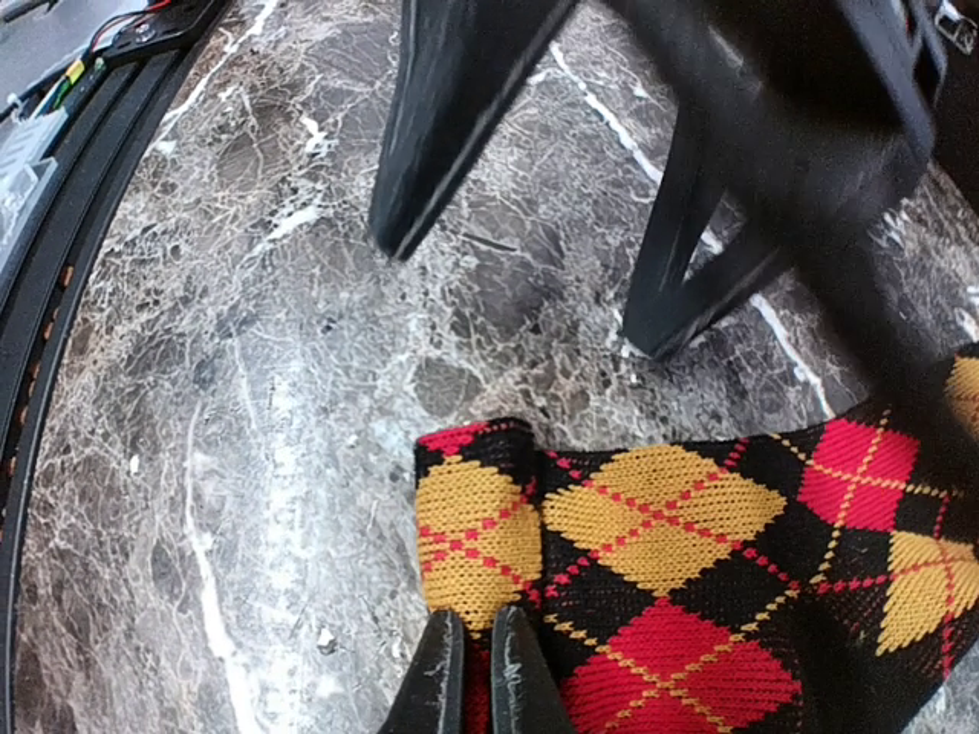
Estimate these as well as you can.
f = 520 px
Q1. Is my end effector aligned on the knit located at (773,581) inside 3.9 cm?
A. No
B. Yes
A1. A. No

